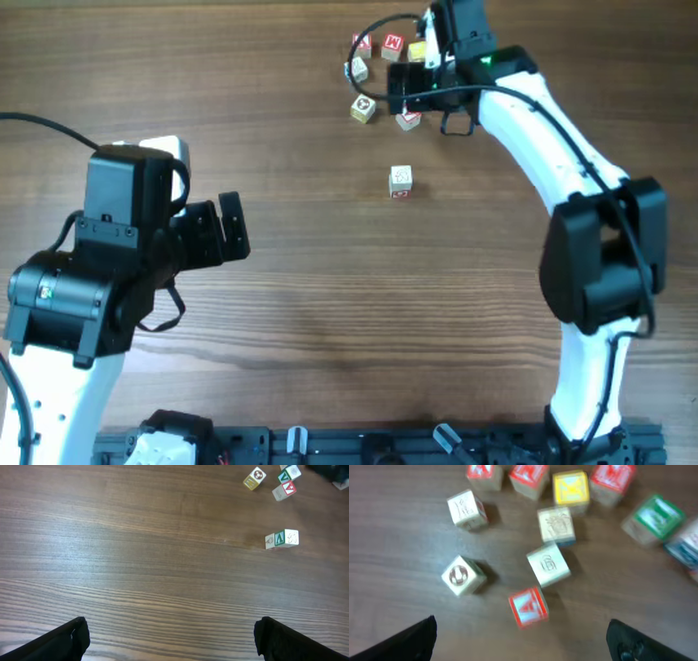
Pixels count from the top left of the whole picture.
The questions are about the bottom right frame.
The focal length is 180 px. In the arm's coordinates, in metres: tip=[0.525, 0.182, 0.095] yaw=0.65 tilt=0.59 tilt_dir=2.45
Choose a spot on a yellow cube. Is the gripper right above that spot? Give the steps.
Yellow cube: pixel (571, 487)
Spot straight below the gripper: (533, 610)
Error right in the image ~ 0.038 m
Error up in the image ~ 0.118 m
Image right, in the arm's axes = (cos(yaw), sin(yaw)) = (cos(0.65), sin(0.65)) = (0.796, 0.605)
Image up, in the arm's axes = (-sin(yaw), cos(yaw)) = (-0.605, 0.796)
Move = error right * image right + error up * image up = 0.038 * (0.796, 0.605) + 0.118 * (-0.605, 0.796) = (-0.041, 0.117) m
New position = tip + move = (0.525, 0.182) + (-0.041, 0.117) = (0.484, 0.299) m
Length of the move = sqrt((-0.041)**2 + 0.117**2) = 0.124 m
Lined up (within 0.02 m)? 0.124 >= 0.02, so no
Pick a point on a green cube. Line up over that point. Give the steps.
Green cube: pixel (657, 516)
Spot straight below the gripper: (533, 610)
Error right in the image ~ 0.111 m
Error up in the image ~ 0.084 m
Image right, in the arm's axes = (cos(yaw), sin(yaw)) = (cos(0.65), sin(0.65)) = (0.796, 0.605)
Image up, in the arm's axes = (-sin(yaw), cos(yaw)) = (-0.605, 0.796)
Move = error right * image right + error up * image up = 0.111 * (0.796, 0.605) + 0.084 * (-0.605, 0.796) = (0.038, 0.134) m
New position = tip + move = (0.525, 0.182) + (0.038, 0.134) = (0.563, 0.316) m
Length of the move = sqrt(0.038**2 + 0.134**2) = 0.139 m
Lined up already (within 0.02 m)? 0.139 >= 0.02, so no
